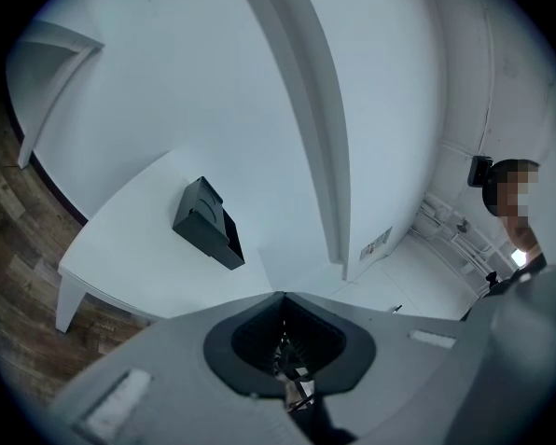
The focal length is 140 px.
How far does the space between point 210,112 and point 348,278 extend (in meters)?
2.199

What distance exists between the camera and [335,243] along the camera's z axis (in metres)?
1.296

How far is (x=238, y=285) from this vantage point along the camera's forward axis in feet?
1.466

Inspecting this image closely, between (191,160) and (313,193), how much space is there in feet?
2.205

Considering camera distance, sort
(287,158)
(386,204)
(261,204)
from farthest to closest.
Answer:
(386,204) > (261,204) > (287,158)

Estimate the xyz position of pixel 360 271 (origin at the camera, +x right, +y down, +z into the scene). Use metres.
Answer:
(1.203, 0.720, 1.813)

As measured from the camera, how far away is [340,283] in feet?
6.334

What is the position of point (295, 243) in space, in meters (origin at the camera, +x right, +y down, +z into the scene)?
(0.134, 0.167, 1.077)

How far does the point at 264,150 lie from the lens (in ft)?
1.952

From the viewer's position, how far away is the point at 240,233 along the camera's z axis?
2.722ft

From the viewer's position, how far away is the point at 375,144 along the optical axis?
599 mm

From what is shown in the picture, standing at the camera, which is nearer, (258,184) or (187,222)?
(187,222)

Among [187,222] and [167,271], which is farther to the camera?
[187,222]

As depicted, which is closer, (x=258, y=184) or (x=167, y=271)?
(x=167, y=271)

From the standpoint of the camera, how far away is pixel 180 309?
0.648 feet

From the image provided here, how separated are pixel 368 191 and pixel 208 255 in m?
0.938

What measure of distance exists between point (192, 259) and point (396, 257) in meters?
2.599

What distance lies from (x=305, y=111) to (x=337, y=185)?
45.8cm

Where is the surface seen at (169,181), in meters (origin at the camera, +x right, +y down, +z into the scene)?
(-0.325, -0.124, 0.355)

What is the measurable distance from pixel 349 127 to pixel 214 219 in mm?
639

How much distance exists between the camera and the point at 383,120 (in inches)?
20.93

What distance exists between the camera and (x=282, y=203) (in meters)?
0.807

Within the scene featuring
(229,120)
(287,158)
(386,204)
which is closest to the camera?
(229,120)
